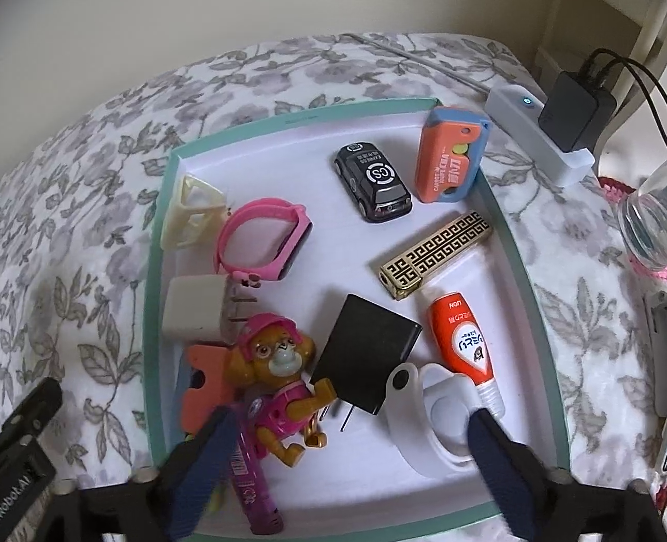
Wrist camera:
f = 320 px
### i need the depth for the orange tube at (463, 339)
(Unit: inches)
It's roughly 6.1 inches from the lens.

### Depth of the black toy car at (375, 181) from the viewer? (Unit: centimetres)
It's roughly 19.4 centimetres from the lens.

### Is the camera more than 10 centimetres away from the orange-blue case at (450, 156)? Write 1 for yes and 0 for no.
1

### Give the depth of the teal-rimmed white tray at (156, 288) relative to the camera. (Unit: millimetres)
It's about 191 millimetres away.

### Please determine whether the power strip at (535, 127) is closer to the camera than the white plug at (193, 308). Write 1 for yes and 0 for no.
0

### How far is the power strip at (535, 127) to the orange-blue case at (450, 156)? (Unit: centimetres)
That's roughly 12.5 centimetres.

